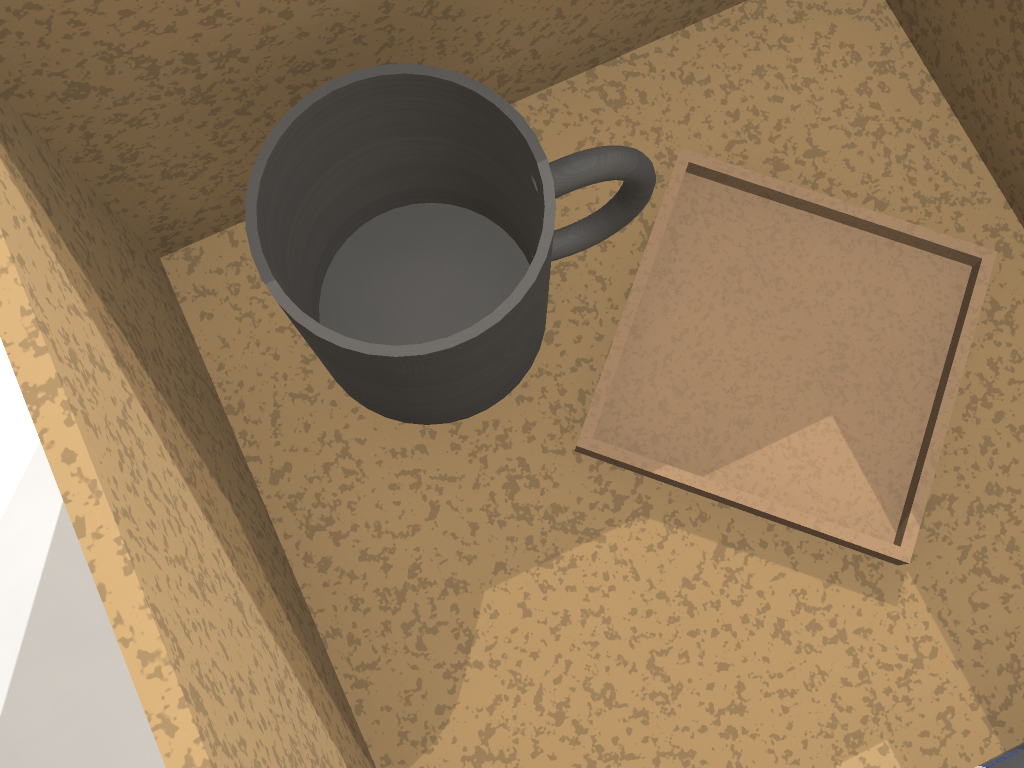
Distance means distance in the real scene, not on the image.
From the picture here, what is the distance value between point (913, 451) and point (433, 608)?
0.562ft

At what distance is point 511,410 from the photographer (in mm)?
386

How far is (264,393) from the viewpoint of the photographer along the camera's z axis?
38.7 cm

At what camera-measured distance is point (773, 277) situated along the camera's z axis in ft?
1.287

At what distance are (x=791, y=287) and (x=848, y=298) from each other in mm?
20

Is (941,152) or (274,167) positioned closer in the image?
(274,167)

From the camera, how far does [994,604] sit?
37.0 centimetres

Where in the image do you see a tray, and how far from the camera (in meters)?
(790, 356), 0.386 meters

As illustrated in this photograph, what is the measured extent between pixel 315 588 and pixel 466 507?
0.188ft

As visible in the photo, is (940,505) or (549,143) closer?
(940,505)

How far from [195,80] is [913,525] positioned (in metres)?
0.262

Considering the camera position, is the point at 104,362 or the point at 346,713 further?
the point at 346,713

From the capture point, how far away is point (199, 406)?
34.5cm

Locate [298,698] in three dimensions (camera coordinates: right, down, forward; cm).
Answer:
(-5.7, 8.4, 29.6)

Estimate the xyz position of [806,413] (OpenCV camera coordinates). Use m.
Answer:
(0.101, 0.010, 0.382)

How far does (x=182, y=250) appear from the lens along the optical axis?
0.399m

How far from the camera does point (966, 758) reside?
1.181ft

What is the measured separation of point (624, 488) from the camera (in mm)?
379
